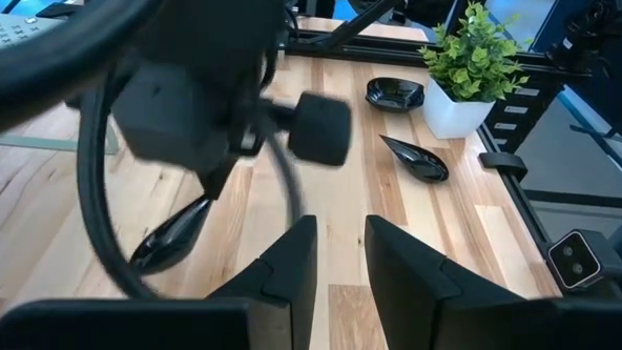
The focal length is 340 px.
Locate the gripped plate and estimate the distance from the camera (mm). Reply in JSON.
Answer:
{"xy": [173, 233], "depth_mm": 281}

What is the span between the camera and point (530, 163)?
1857 mm

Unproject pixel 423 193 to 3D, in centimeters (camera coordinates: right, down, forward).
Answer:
(13.5, 2.3, 40.7)

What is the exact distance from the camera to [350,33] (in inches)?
23.82

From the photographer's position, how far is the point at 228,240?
338 millimetres

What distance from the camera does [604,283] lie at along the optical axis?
296 millimetres

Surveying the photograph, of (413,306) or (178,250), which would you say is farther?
(178,250)

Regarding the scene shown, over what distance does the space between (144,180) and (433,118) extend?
38.4 cm

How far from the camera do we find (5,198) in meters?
0.35

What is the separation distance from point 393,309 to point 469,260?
0.31 m

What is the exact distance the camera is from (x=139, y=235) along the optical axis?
0.33 metres

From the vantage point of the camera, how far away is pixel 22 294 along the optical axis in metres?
0.28

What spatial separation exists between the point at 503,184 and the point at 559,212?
1522 millimetres

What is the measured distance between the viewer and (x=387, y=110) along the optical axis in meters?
0.51

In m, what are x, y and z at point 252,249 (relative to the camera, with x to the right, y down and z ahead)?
(-0.057, 0.073, 0.333)

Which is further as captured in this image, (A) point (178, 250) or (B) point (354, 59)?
(B) point (354, 59)

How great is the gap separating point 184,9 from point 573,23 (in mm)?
745

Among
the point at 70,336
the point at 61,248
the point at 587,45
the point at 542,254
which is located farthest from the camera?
the point at 587,45
